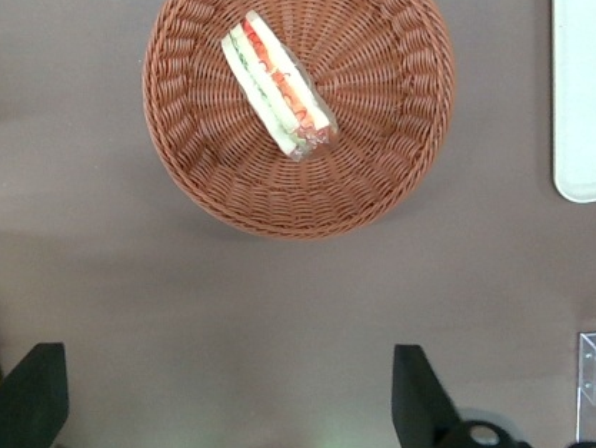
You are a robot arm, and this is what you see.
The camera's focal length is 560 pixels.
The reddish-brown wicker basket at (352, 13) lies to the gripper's right.
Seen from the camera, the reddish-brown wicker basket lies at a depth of 53.8 cm.
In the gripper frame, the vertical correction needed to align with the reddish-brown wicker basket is 14.4 cm up.
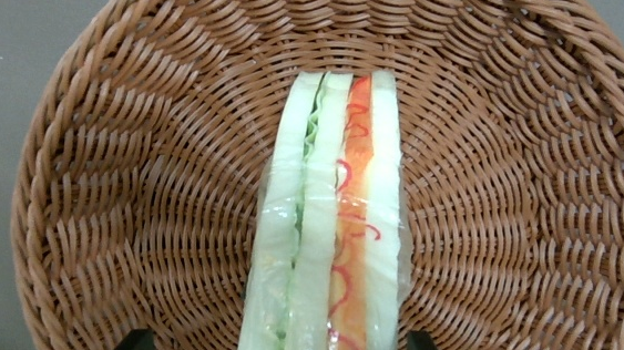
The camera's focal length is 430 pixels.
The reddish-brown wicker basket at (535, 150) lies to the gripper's right.
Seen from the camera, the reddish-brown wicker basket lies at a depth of 21.9 cm.
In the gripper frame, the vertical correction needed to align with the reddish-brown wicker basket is 6.8 cm up.
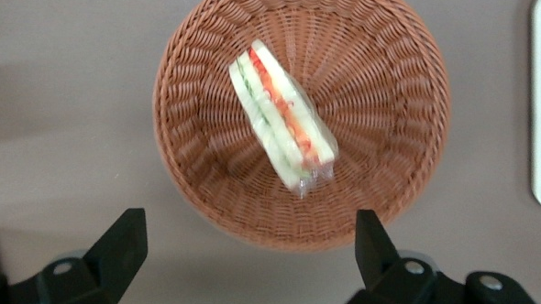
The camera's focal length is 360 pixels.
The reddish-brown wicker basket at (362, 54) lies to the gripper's right.
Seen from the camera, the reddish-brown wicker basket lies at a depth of 37.6 cm.
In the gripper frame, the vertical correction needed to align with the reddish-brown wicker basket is 6.5 cm up.
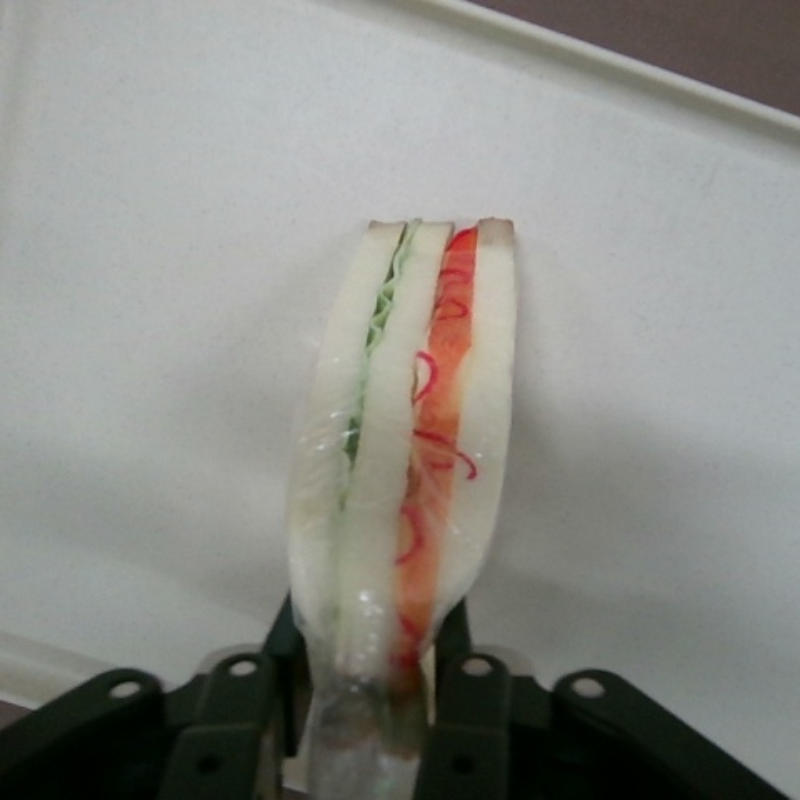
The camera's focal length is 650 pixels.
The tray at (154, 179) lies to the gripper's left.
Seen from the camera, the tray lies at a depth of 20.5 cm.
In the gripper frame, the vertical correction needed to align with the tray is 11.7 cm up.
